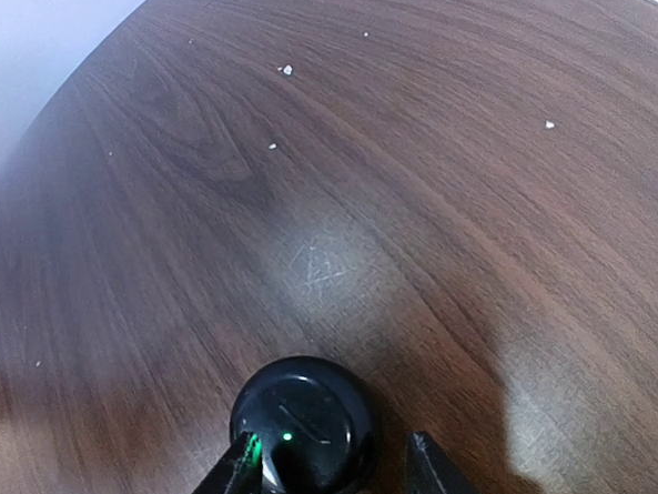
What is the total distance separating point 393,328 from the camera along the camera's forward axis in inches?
4.73

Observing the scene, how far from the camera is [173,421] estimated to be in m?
0.134

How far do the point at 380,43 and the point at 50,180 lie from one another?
0.287 m

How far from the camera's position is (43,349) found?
0.184m

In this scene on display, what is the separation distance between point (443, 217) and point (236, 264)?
0.275 ft

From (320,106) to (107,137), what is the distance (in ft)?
0.595

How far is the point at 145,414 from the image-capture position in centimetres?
14.0

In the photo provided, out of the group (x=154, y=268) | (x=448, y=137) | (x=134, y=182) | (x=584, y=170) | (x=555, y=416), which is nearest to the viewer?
(x=555, y=416)

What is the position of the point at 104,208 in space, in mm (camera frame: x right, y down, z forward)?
(-141, -25, 207)

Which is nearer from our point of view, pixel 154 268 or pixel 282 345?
pixel 282 345

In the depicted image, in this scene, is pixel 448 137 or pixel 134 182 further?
pixel 134 182

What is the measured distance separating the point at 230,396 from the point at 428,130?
0.130 metres

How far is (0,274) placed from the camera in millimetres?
248

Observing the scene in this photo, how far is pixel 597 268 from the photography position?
0.102m

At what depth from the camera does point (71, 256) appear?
204mm

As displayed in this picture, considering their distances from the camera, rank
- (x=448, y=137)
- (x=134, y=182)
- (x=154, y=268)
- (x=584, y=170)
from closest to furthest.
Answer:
(x=584, y=170), (x=448, y=137), (x=154, y=268), (x=134, y=182)

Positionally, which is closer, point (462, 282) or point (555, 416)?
point (555, 416)

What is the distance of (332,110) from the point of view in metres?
0.167

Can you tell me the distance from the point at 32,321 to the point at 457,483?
26.7cm

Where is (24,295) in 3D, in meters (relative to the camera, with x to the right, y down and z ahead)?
(-0.226, 0.036, 0.215)

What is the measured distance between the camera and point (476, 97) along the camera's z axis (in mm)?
143

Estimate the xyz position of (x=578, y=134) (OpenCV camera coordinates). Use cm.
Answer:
(9.8, -4.4, 12.1)

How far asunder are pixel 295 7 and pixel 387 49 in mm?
95
